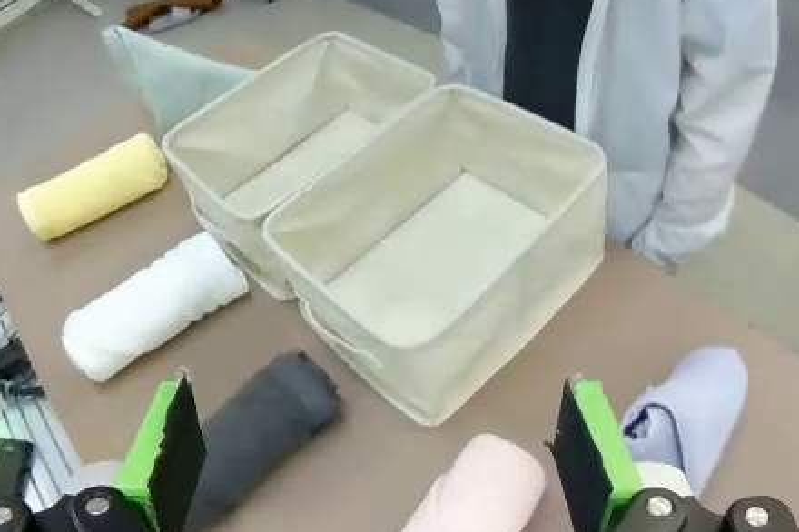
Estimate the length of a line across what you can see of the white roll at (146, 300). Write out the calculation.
Actual span ≈ 8.3 cm
Endpoints: (131, 276), (170, 339)
Span in pixels = √((170 − 131)² + (339 − 276)²) = 74 px
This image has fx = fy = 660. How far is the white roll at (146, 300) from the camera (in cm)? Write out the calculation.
Depth = focal length × actual span / span in pixels = 660 × 8.3 / 74 = 74.0 cm
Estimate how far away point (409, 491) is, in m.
0.561
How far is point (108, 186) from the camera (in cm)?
87.7
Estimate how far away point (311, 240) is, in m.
0.683
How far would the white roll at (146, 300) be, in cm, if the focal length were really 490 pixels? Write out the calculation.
Depth = focal length × actual span / span in pixels = 490 × 8.3 / 74 = 55.0 cm
